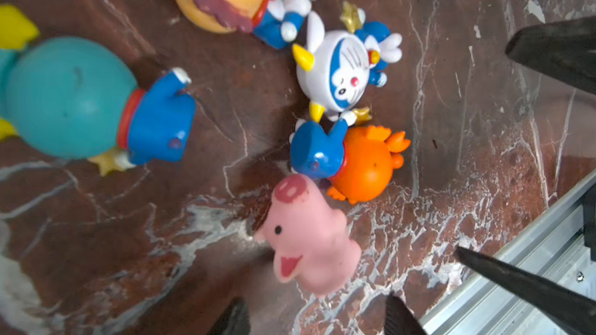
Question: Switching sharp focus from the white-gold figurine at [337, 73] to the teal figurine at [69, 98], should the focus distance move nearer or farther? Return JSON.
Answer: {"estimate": "nearer"}

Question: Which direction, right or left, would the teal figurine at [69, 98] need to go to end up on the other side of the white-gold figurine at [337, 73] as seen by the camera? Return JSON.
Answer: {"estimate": "right"}

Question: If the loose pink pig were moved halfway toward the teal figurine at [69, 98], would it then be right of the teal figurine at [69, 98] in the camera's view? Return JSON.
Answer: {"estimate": "yes"}

